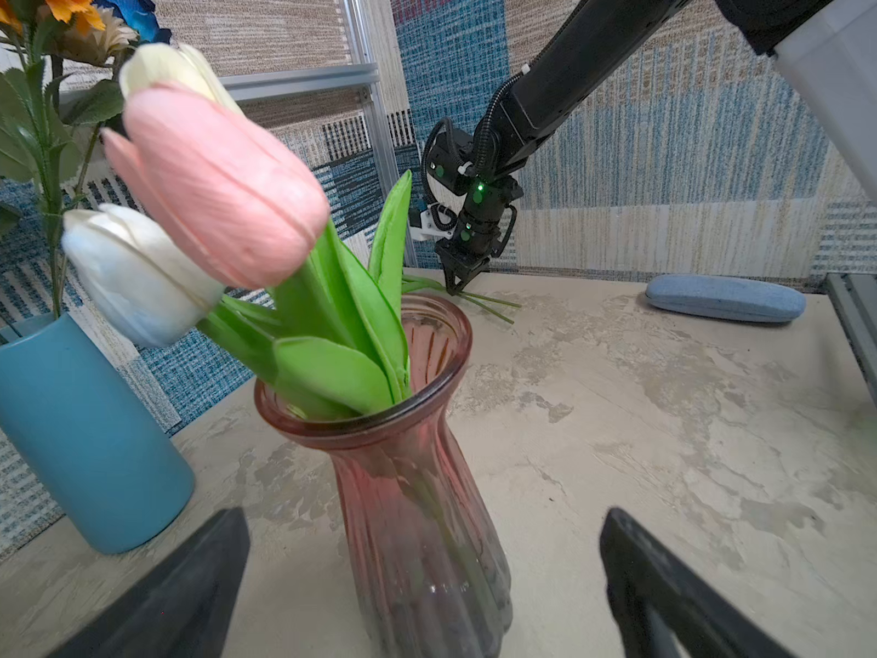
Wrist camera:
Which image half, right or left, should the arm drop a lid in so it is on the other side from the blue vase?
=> right
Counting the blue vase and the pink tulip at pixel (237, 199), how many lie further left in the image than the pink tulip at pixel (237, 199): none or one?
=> one
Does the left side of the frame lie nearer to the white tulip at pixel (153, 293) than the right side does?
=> yes
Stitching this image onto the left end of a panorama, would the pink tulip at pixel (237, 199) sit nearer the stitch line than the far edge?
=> no
